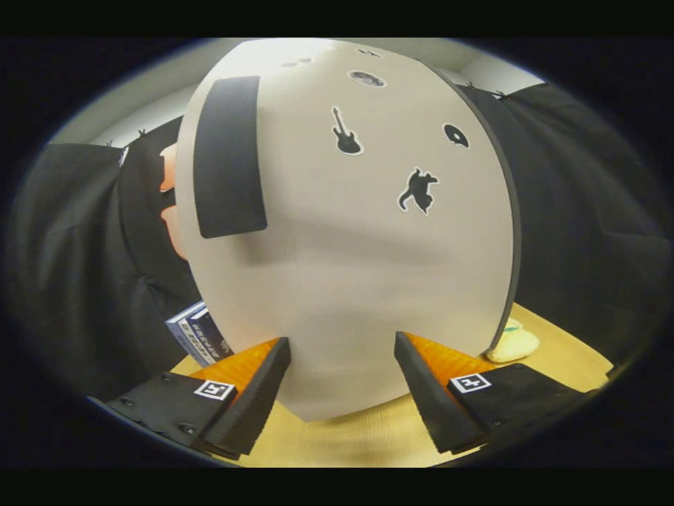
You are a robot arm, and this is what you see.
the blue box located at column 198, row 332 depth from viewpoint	15.6 inches
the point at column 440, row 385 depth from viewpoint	3.0 inches
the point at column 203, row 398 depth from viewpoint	2.3 inches
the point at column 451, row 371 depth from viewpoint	3.4 inches
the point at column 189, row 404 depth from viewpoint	2.0 inches
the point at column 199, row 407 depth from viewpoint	2.0 inches
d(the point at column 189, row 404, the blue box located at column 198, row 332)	17.3 inches
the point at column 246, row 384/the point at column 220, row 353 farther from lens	the point at column 220, row 353
